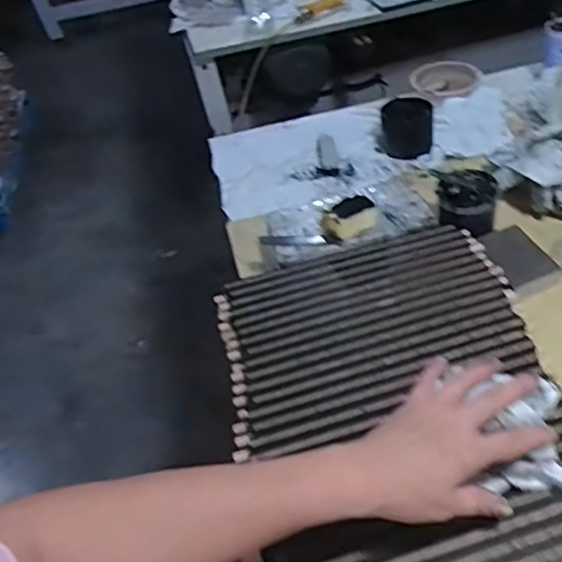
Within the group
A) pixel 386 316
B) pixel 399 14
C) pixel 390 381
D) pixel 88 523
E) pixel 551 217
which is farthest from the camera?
pixel 399 14

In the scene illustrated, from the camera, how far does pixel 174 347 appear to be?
2.233 m

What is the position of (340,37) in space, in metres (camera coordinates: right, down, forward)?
(0.150, -0.592, 1.486)

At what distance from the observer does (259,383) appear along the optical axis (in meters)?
0.623

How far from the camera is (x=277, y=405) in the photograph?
0.599 metres

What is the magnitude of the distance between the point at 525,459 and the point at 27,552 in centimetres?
34.6

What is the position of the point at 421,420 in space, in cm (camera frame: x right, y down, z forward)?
(11.0, 10.8, 47.0)

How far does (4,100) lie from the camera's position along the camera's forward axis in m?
2.530

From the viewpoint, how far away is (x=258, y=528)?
414 millimetres

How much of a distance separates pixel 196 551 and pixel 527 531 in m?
0.255

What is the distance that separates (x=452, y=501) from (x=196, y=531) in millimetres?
181

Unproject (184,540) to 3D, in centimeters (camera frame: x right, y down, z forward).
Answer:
(-5.5, 15.6, 39.3)

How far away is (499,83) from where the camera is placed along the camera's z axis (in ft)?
3.585

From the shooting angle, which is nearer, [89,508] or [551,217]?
[89,508]

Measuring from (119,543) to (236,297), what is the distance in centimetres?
36.9

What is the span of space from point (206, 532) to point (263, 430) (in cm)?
18.5

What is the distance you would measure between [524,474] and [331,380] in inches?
8.04

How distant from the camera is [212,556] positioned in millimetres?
406

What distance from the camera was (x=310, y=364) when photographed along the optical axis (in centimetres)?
62.8

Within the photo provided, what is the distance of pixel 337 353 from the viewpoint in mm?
633

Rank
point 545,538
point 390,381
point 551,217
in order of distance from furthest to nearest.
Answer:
point 551,217 > point 390,381 > point 545,538

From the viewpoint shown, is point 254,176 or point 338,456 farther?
point 254,176

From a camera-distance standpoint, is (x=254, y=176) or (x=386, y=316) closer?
(x=386, y=316)
